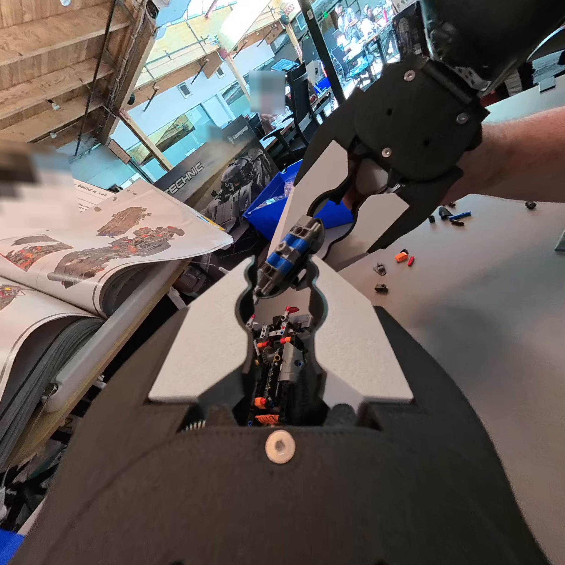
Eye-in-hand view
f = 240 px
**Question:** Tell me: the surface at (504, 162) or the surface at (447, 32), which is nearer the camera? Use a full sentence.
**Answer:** Measured from the camera, the closer of the surface at (504, 162) and the surface at (447, 32) is the surface at (447, 32).

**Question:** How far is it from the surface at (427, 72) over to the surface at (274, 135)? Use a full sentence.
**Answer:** As the crow flies, the surface at (427, 72) to the surface at (274, 135) is 96.2 in.

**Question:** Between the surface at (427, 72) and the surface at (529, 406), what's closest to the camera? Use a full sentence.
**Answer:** When the surface at (427, 72) and the surface at (529, 406) are compared by distance to the camera, the closer is the surface at (427, 72).

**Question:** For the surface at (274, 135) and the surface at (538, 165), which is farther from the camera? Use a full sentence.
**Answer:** Comparing the surface at (274, 135) with the surface at (538, 165), the object at greater depth is the surface at (274, 135).

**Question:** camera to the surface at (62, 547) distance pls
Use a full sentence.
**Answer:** In this image, the depth of the surface at (62, 547) is roughly 1.5 in.

